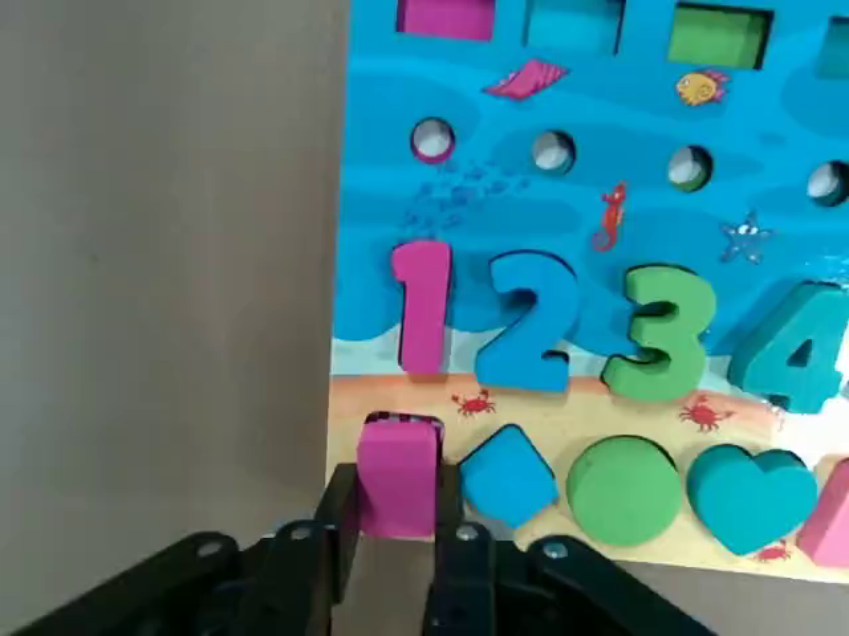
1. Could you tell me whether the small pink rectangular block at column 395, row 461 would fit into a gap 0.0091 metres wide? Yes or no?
no
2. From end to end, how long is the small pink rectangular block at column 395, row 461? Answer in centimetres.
It comes to about 3.6 centimetres.
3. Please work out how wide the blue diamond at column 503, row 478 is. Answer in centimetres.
Somewhere near 2.6 centimetres.
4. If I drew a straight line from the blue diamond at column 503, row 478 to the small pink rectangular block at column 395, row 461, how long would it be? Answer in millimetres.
Just about 33 millimetres.
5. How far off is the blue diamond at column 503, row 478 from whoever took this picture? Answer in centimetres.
Roughly 15.0 centimetres from the viewpoint.
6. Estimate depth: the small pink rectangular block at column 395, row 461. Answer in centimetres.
Looks like 14.2 centimetres.
